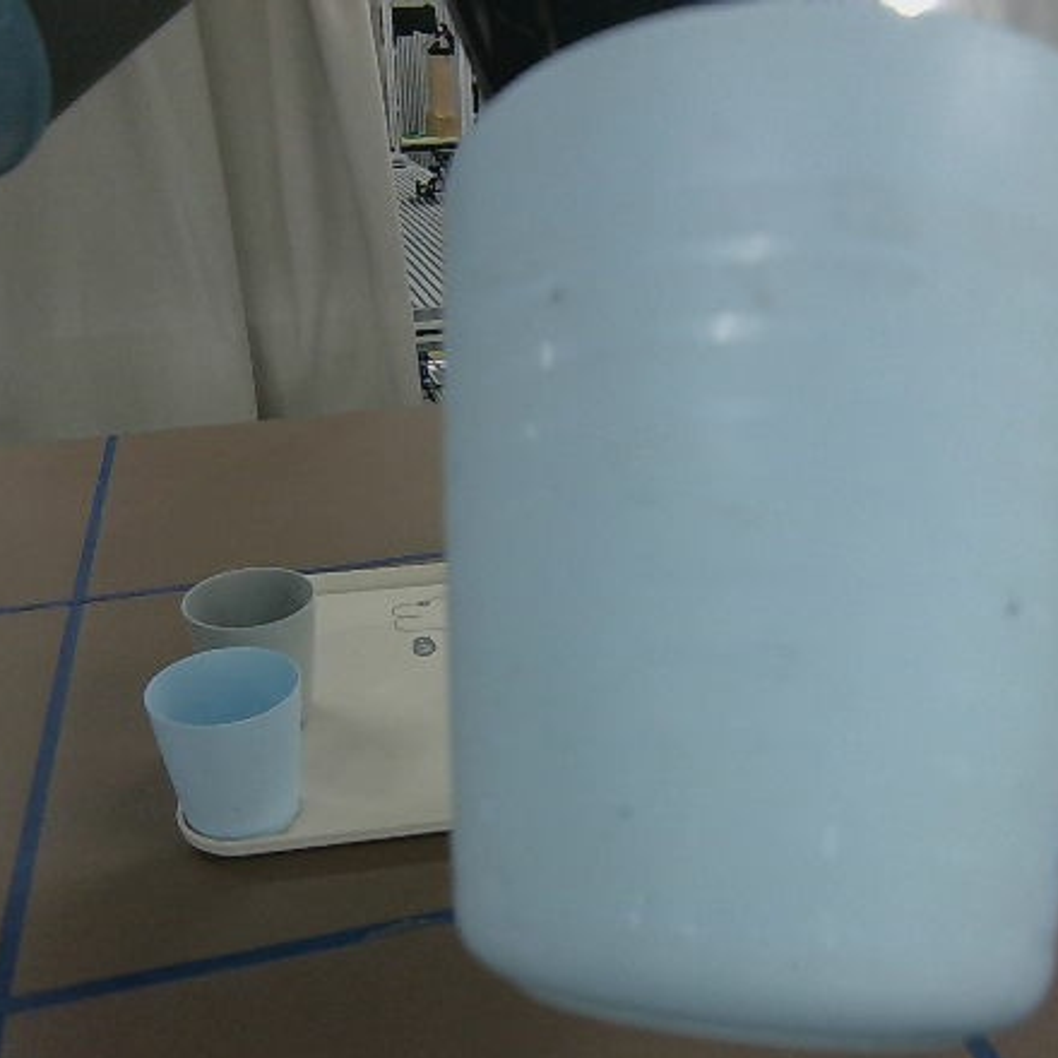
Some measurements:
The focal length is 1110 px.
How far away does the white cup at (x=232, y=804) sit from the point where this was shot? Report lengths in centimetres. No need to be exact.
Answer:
It's about 56 cm away.
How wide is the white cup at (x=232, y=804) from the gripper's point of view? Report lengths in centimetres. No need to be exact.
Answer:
About 7 cm, judging by the image.
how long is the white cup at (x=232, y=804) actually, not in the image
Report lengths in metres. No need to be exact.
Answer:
My estimate is 0.10 m.
